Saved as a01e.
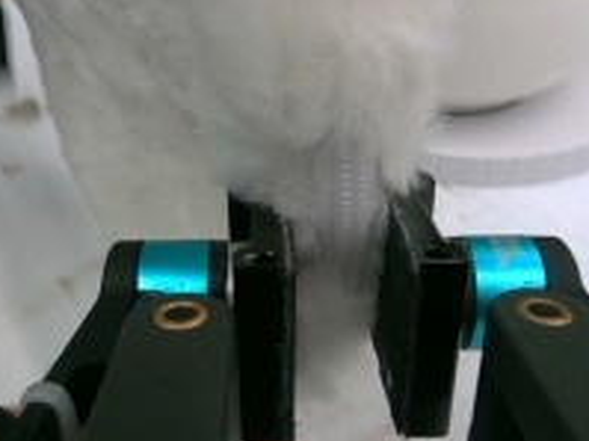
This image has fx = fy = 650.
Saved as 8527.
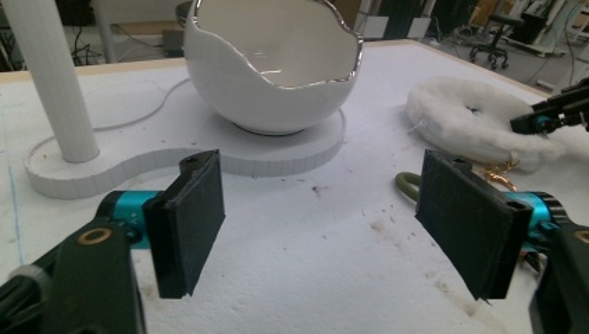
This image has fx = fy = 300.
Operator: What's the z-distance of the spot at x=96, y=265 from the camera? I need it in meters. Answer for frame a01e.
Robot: 0.255 meters or so.
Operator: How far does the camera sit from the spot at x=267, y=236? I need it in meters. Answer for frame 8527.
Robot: 0.187 meters.
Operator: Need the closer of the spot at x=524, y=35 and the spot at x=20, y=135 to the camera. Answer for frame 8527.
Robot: It looks like the spot at x=20, y=135 is nearer.
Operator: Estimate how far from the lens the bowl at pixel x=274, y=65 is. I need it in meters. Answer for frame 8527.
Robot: Close to 0.284 meters.
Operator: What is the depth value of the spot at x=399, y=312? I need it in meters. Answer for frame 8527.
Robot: The spot at x=399, y=312 sits about 0.161 meters away.
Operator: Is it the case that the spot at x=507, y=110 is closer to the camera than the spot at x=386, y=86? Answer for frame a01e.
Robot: no
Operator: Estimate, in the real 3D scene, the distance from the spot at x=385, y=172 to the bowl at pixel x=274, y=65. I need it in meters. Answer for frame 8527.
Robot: Just about 0.141 meters.
